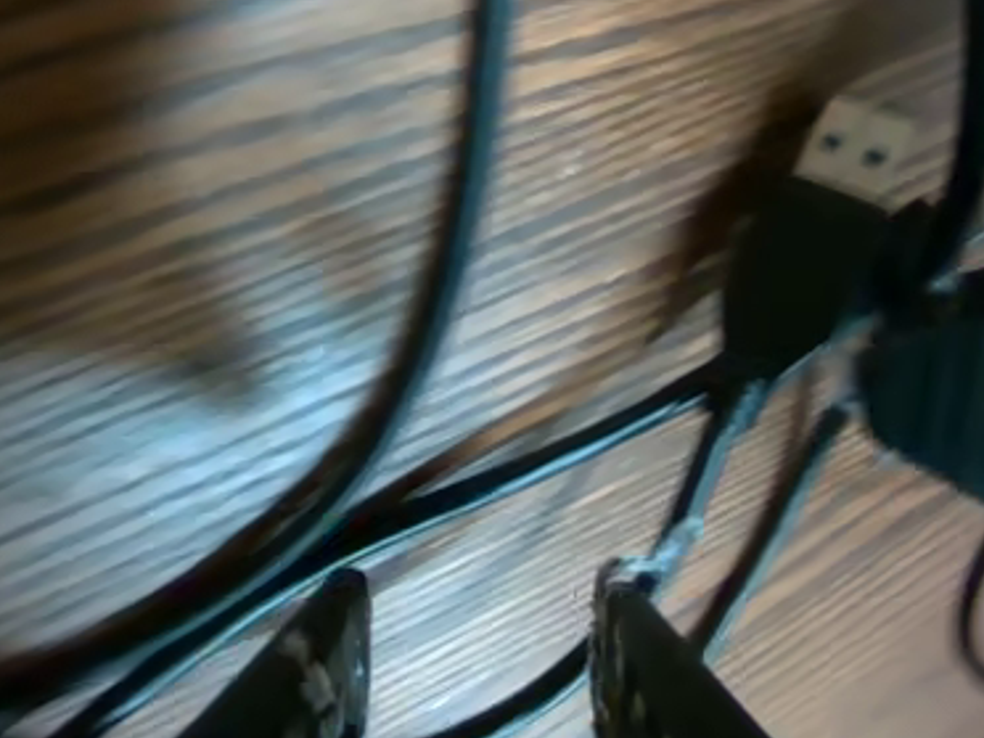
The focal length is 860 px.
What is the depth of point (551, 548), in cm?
14.6
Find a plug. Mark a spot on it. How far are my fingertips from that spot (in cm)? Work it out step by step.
Where the fingertips would meet: pixel (486, 618), depth: about 9.5 cm
Plug: pixel (813, 236), depth: about 11.2 cm
Forward = object depth - fingertip depth = 11.2 - 9.5 = 1.7 cm
Right of the fingertips: about 4.2 cm
Down from the fingertips: about -4.4 cm
Distance = sqrt(forward^2 + right^2 + down^2) = sqrt(1.7^2 + 4.2^2 + (-4.4)^2) = 6.3 cm
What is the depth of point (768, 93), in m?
0.12
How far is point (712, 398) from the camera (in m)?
0.14
